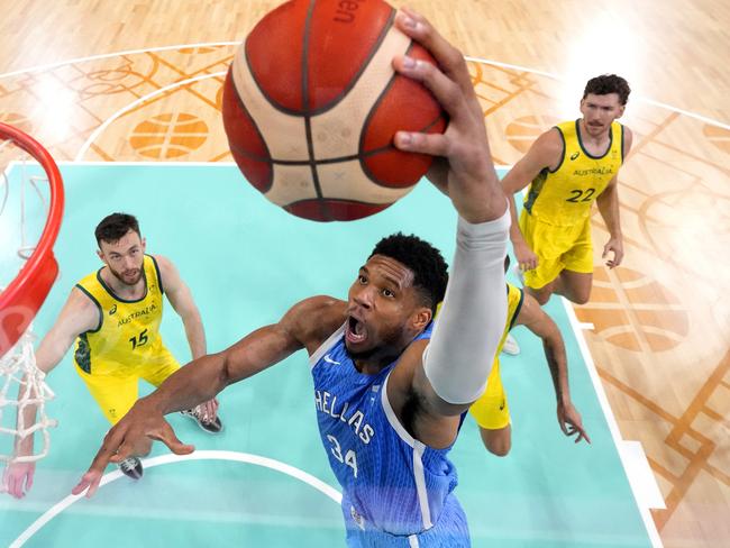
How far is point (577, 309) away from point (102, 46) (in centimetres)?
669

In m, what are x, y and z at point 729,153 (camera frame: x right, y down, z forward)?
(3.61, -1.20, 5.74)

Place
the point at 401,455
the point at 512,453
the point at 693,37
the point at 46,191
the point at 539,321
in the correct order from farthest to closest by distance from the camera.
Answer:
the point at 693,37 > the point at 46,191 > the point at 512,453 > the point at 539,321 > the point at 401,455

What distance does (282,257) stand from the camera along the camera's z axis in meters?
4.34

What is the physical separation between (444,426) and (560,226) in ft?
7.38

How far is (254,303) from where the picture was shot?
157 inches

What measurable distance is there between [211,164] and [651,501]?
428cm

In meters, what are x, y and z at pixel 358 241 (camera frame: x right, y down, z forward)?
(-0.05, -0.25, 4.51)

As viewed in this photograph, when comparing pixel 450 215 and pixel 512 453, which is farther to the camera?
pixel 450 215

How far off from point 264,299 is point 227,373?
6.48 ft

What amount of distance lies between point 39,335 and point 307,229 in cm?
224

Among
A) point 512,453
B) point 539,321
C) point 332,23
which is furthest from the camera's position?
point 512,453

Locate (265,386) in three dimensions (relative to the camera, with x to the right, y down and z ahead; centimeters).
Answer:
(-60, 68, 348)

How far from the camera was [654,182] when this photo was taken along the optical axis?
5.29m

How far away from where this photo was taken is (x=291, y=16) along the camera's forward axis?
1228 millimetres

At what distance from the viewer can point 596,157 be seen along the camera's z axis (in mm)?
3195

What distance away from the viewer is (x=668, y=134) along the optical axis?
5.99 metres

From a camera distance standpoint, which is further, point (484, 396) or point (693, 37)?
point (693, 37)

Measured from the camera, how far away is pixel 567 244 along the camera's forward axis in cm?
346

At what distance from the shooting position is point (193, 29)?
794 cm

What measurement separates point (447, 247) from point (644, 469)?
2000 mm

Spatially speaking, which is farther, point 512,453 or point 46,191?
point 46,191

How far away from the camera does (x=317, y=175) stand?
1243mm
